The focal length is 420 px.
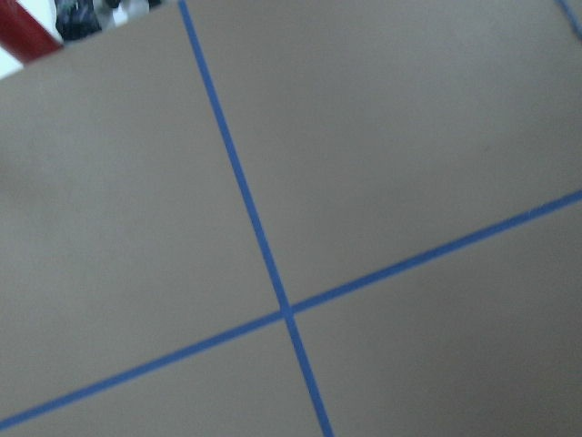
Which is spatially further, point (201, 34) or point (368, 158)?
point (201, 34)

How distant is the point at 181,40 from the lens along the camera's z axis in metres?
0.520

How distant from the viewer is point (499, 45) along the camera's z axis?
18.46 inches

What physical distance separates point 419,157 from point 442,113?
56 mm

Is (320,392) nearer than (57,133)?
Yes

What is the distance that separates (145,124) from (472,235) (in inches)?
15.28

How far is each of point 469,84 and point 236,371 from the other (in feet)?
1.302

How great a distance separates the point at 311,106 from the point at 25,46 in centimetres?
40.4

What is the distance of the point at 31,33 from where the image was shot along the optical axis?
565 mm

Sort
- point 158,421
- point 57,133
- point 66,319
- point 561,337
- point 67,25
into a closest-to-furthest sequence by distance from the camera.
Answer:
point 561,337
point 158,421
point 66,319
point 57,133
point 67,25

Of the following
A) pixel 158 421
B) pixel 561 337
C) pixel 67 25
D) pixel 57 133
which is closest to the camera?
pixel 561 337

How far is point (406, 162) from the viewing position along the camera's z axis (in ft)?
1.497

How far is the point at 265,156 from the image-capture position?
0.477 metres

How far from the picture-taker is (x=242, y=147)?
0.482 meters

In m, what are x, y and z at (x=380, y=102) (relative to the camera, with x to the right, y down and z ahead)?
(0.100, -0.132, 0.473)

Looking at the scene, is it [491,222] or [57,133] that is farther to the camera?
[57,133]

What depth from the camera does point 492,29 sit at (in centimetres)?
47.3

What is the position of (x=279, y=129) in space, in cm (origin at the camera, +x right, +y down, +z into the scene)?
(-1.3, -10.4, 48.1)

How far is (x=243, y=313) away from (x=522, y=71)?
0.399 m

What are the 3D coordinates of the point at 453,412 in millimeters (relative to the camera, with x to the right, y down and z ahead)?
(155, 183, 403)

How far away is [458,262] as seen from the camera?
43.0 cm

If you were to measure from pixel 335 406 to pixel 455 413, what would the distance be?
0.374 feet

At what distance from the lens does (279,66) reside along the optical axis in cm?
49.7
